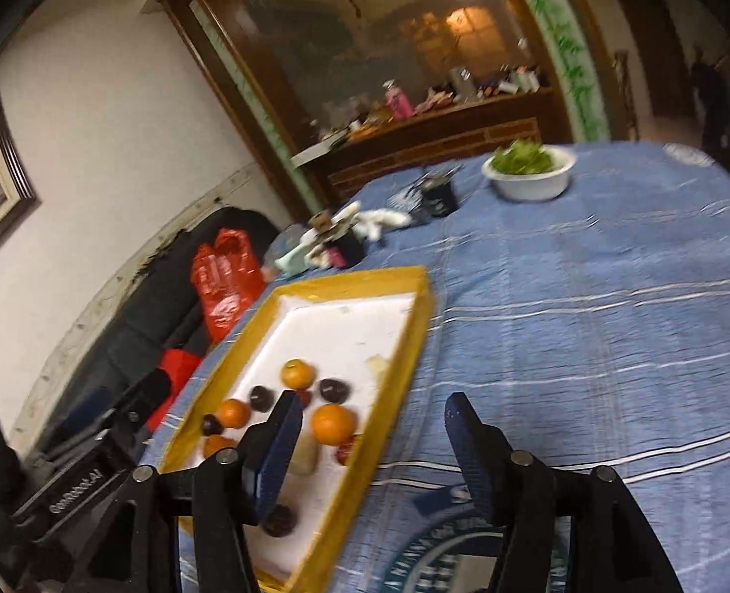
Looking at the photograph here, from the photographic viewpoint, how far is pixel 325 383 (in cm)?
26.8

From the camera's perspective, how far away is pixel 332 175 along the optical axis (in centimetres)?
136.5

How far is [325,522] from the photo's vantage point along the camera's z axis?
0.473 feet

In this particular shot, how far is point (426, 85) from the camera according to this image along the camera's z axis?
3.540 ft

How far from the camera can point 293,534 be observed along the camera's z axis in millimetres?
175

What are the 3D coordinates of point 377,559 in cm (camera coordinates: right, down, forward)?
(0.7, 16.2, 13.6)

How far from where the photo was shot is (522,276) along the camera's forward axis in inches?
10.90

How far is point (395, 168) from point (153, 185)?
1184 mm

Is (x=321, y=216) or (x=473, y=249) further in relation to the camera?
(x=321, y=216)

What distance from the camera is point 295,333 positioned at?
0.380 meters

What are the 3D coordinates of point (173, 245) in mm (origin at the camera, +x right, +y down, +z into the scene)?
(-898, -253, 1212)

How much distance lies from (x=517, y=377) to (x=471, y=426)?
0.133 metres

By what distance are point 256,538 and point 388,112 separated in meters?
1.433

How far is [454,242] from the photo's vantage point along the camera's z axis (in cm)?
37.8

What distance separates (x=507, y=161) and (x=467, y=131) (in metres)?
0.752

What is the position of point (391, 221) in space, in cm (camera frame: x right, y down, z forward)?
(4.0, -11.3, 44.5)

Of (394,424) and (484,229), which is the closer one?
(394,424)

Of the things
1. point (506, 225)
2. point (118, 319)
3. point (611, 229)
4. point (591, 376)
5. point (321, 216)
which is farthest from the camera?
point (118, 319)

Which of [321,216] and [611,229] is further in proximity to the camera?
[321,216]

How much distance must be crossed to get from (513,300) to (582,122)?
1215 millimetres

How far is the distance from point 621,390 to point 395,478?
0.175 m

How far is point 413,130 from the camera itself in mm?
1061

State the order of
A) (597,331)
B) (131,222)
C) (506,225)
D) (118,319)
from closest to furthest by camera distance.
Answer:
(597,331) < (506,225) < (118,319) < (131,222)
